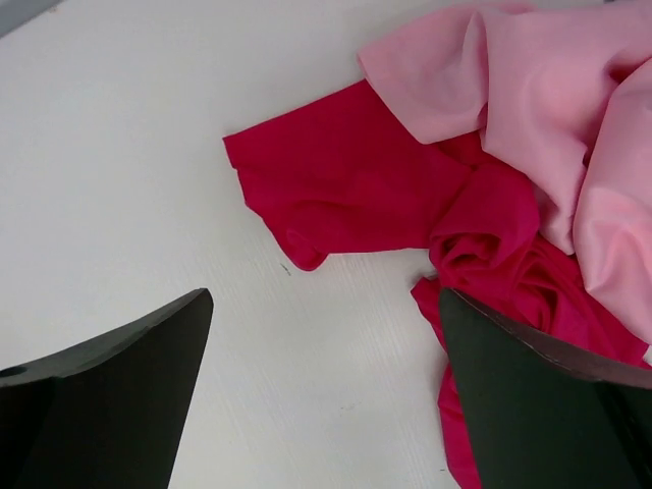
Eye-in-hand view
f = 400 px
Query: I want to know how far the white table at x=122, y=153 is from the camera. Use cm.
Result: 35.7 centimeters
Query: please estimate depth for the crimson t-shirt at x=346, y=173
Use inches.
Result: 12.2 inches
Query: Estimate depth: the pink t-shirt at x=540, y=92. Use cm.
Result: 21.4 centimeters
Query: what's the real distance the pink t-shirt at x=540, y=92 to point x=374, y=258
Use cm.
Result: 17.4 centimeters
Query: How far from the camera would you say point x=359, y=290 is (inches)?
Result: 13.7 inches
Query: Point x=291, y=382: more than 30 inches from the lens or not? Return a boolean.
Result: False
